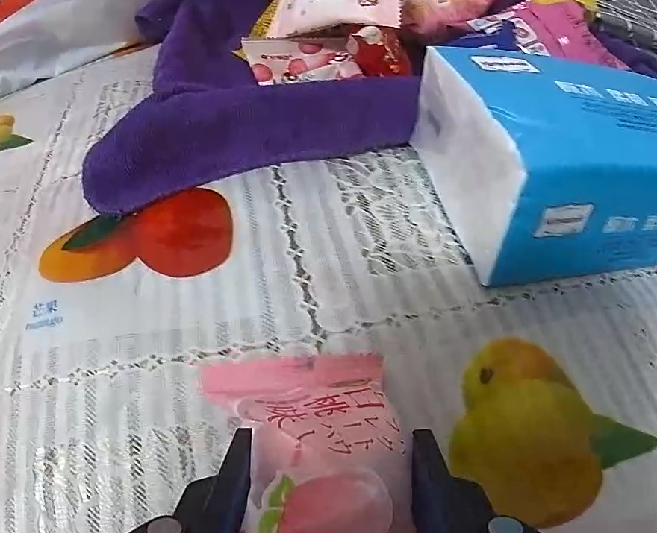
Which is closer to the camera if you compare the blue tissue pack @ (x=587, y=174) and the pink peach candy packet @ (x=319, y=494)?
The pink peach candy packet
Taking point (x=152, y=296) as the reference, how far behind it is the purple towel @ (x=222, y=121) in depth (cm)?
2.9 cm
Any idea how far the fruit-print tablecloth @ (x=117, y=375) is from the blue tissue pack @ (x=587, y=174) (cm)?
16.4 cm
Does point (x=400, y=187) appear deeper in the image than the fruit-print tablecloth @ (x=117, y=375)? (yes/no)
Yes
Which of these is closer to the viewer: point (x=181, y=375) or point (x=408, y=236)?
Point (x=181, y=375)
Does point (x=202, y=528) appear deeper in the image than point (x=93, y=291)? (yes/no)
No
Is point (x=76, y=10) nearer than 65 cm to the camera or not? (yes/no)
Yes
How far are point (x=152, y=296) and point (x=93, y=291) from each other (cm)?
2.6 cm
